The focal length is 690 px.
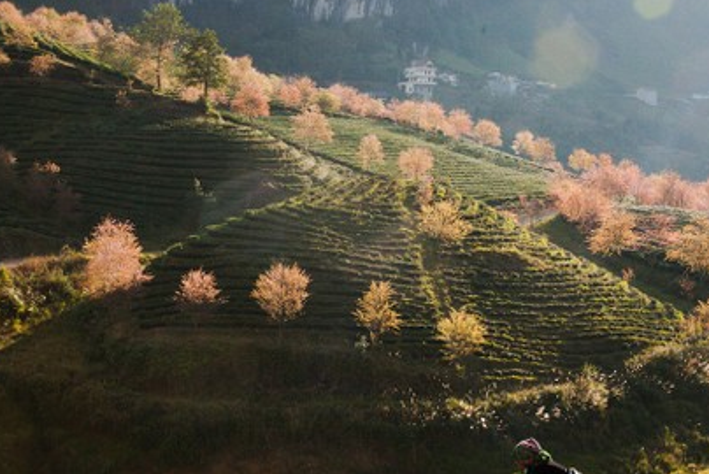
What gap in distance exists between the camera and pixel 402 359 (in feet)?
151

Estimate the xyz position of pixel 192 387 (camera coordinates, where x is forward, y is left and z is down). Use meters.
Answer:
(42.53, 10.07, 9.22)

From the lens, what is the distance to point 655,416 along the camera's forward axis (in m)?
45.3

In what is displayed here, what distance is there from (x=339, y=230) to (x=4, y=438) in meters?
30.7

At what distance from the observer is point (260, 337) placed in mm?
46447

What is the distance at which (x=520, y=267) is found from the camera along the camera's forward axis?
191ft

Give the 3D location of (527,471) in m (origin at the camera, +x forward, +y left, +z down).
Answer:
(14.39, -3.43, 4.68)

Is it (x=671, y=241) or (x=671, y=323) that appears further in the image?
(x=671, y=241)

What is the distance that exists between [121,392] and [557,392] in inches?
1049

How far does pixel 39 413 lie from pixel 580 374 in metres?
34.1

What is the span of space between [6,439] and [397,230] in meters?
34.5

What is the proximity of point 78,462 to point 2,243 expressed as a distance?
2717 cm

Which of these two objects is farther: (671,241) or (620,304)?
(671,241)

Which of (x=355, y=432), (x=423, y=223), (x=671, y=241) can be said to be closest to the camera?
(x=355, y=432)

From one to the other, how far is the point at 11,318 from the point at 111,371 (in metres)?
9.80

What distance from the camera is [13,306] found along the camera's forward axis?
47.4 m

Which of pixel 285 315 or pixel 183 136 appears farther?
pixel 183 136

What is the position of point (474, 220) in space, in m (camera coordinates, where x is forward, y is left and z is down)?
(65.84, -11.16, -1.64)

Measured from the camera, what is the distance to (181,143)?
249 ft

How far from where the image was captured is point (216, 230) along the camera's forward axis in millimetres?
57545

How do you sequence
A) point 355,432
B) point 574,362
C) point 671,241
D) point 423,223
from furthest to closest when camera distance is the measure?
1. point 671,241
2. point 423,223
3. point 574,362
4. point 355,432

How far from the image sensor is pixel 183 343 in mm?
45120

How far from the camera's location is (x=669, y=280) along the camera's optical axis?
67.7 meters
